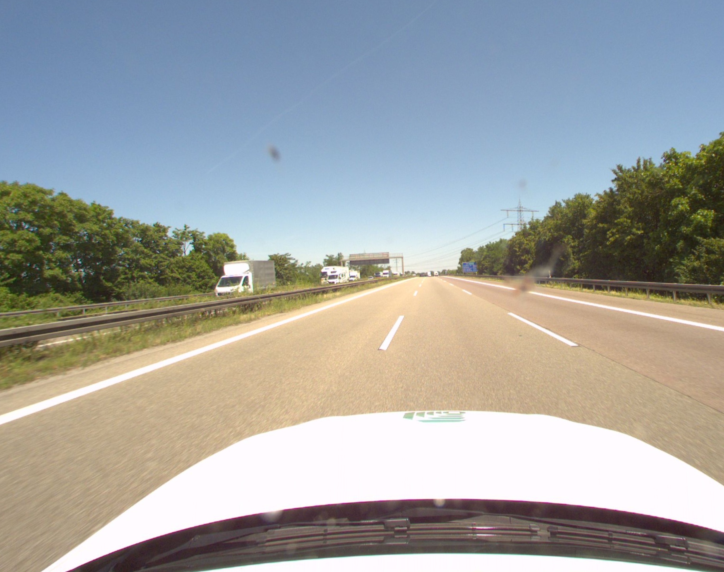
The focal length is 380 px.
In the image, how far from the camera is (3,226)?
3349 cm

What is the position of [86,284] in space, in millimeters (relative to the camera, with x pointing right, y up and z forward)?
(-24645, 285, 40597)

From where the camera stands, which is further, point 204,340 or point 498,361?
point 204,340

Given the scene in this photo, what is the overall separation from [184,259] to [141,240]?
482 cm

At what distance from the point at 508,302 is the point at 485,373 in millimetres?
12957

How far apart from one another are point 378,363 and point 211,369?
276cm

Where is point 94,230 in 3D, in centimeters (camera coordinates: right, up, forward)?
(-2270, 496, 3814)

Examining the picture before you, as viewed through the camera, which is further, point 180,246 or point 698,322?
point 180,246

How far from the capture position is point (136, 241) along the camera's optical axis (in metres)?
48.3

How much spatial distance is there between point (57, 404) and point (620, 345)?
8.67 metres

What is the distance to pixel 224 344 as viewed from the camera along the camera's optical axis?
9628 millimetres

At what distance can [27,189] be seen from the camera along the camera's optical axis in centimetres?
3530

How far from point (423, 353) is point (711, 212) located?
19364 millimetres

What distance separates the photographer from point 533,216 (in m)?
55.8

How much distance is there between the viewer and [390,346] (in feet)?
26.1

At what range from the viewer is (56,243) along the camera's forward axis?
41.3 meters

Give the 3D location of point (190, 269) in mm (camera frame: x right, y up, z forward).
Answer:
(-22530, 2313, 57409)

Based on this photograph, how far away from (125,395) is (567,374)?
606 centimetres

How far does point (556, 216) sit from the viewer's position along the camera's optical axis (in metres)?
39.5

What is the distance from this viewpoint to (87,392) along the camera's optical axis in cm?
614

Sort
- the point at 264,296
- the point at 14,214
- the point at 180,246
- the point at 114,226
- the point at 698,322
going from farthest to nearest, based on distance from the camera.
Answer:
1. the point at 180,246
2. the point at 114,226
3. the point at 14,214
4. the point at 264,296
5. the point at 698,322

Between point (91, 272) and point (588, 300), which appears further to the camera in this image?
point (91, 272)

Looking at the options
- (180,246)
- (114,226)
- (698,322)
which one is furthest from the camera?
(180,246)
